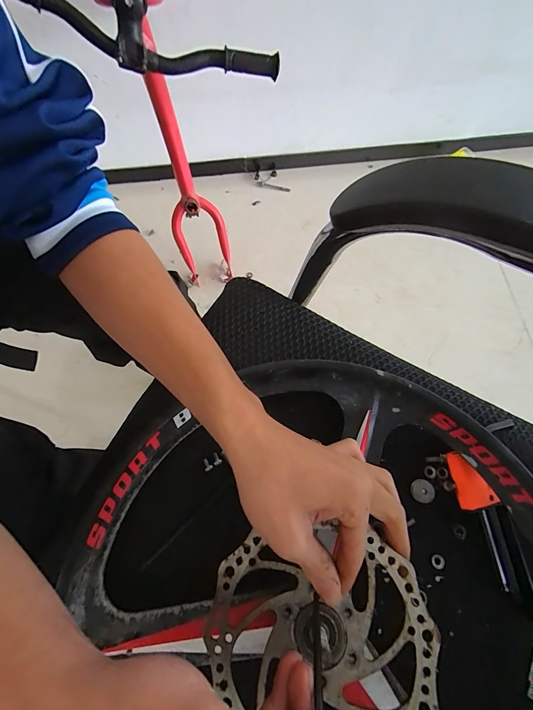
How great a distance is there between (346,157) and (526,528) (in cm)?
110.4

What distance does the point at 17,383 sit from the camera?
734mm

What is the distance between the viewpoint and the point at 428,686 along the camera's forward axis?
19.6cm

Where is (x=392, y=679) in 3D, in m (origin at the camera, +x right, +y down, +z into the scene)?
(0.092, 0.236, 0.225)

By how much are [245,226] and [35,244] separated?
2.686 feet

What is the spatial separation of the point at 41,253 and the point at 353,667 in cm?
37.6

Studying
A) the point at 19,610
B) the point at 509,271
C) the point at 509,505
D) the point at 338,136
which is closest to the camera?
the point at 19,610

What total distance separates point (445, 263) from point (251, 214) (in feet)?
1.973

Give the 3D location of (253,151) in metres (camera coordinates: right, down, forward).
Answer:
(-0.042, -0.636, 0.962)

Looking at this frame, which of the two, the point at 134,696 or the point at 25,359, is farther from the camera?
the point at 25,359

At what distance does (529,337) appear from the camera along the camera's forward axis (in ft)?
2.768

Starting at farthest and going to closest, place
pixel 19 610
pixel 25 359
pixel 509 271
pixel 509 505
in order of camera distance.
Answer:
1. pixel 509 271
2. pixel 25 359
3. pixel 509 505
4. pixel 19 610

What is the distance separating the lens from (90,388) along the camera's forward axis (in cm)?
80.5

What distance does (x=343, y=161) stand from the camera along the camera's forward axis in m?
1.030

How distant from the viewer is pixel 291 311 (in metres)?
0.367

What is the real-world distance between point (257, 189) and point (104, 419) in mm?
832

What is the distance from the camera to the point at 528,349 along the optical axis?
84.0 cm

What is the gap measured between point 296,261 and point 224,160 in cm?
39.6

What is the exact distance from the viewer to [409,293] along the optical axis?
2.846 ft

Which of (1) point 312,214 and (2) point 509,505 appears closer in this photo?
(2) point 509,505

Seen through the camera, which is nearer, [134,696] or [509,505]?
[134,696]

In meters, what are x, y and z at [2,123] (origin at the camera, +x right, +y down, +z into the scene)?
(-0.142, -0.125, 0.166)

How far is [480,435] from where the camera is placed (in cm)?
27.3
